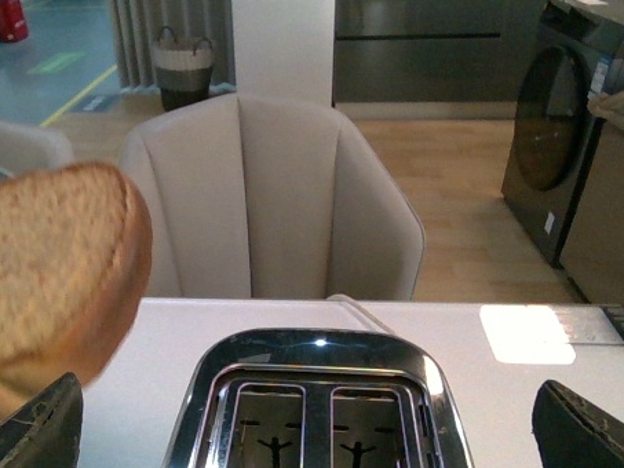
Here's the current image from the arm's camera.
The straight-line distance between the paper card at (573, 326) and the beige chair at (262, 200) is 470 millimeters.
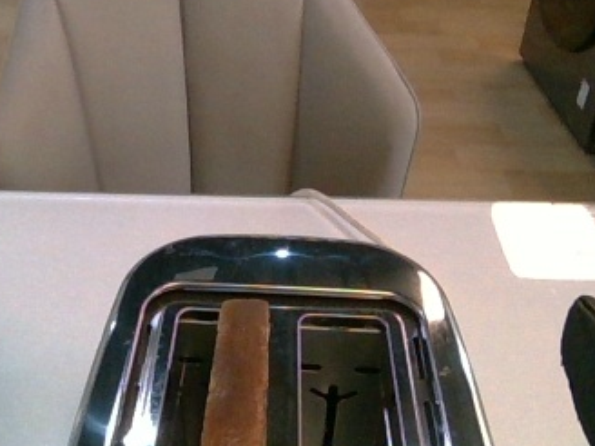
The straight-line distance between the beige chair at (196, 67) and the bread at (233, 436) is 696 millimeters.
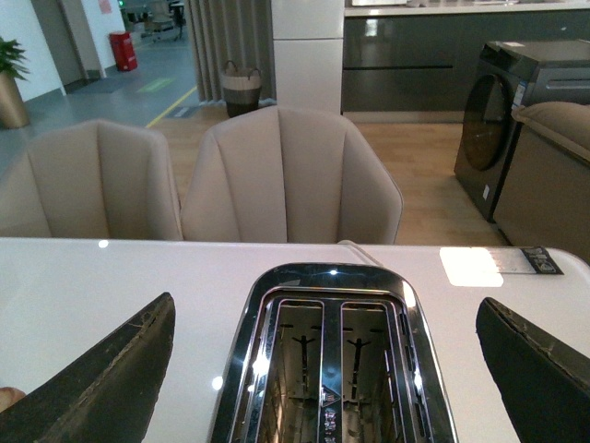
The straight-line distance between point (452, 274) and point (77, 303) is 625 millimeters.
